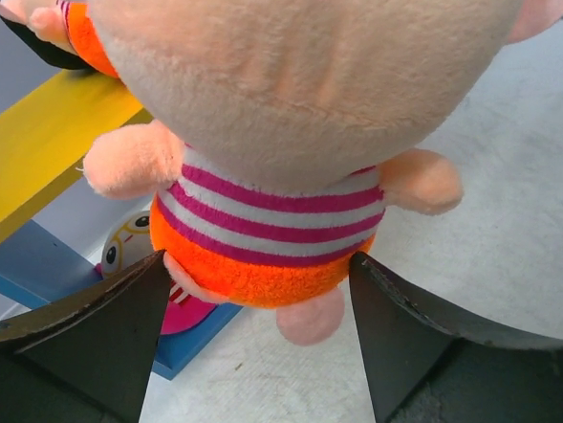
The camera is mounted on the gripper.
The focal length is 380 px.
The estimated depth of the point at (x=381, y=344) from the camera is 4.2 in.
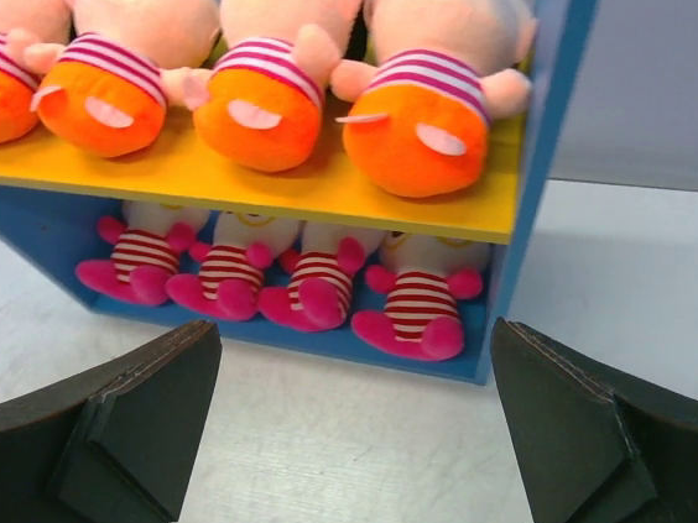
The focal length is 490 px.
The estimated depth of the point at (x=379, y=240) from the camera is 21.8 in.
